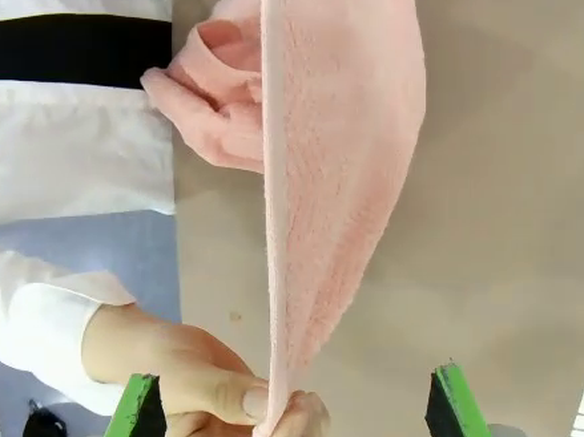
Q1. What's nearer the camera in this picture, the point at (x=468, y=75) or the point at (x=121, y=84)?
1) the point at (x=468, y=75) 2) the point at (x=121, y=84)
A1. 1)

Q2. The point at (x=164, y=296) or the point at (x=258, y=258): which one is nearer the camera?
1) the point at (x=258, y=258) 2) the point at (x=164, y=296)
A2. 1)

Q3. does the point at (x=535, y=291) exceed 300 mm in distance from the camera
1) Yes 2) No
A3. 1)

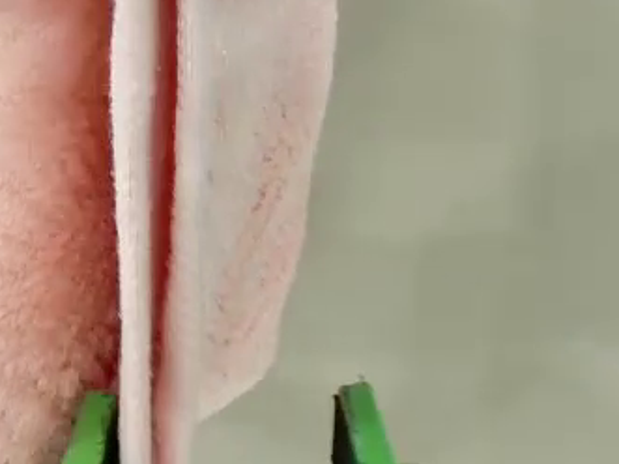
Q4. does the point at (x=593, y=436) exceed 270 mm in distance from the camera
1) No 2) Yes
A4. 2)

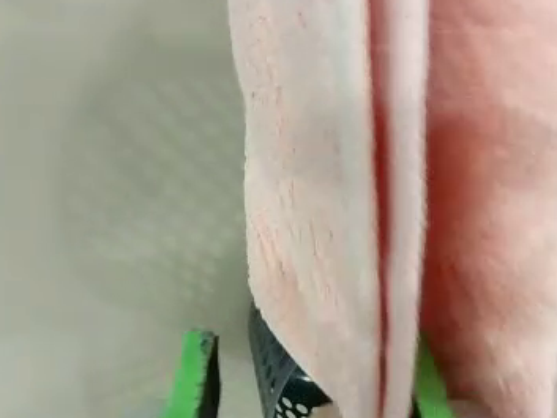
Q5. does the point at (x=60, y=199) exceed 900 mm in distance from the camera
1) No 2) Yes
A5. 1)

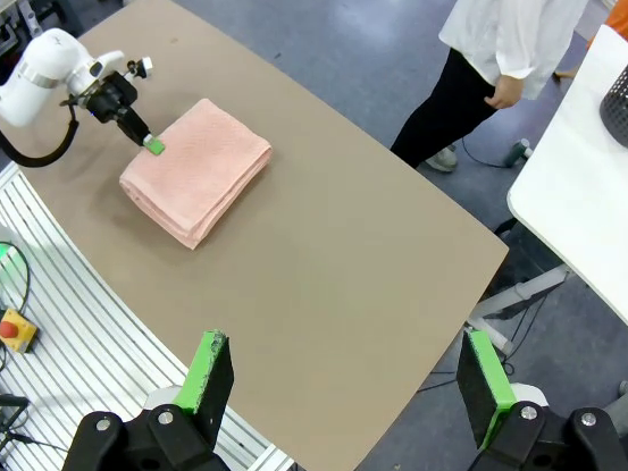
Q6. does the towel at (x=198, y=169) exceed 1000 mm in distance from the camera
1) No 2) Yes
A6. 1)

